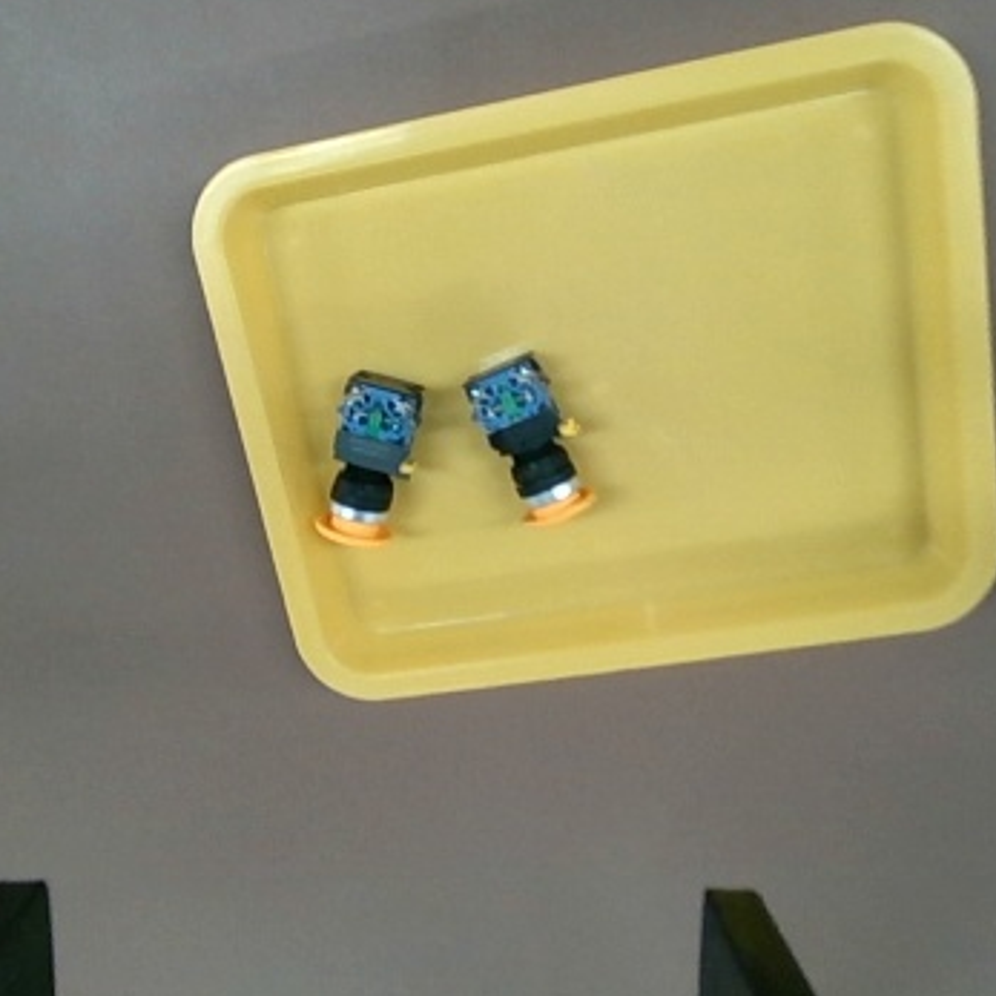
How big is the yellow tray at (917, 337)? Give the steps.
True size ≈ 33.5 cm
Edge pixels: (249, 462), (988, 308)
Apparent size = √((988 - 249)² + (462 - 308)²) = 755 px
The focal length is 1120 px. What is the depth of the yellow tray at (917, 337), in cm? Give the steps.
Depth = focal length × true size / apparent size = 1120 × 33.5 / 755 = 49.7 cm
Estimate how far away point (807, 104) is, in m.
0.470
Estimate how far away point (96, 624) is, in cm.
59.3
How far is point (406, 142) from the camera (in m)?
0.471
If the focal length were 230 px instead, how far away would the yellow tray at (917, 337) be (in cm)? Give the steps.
Depth = focal length × true size / apparent size = 230 × 33.5 / 755 = 10.2 cm
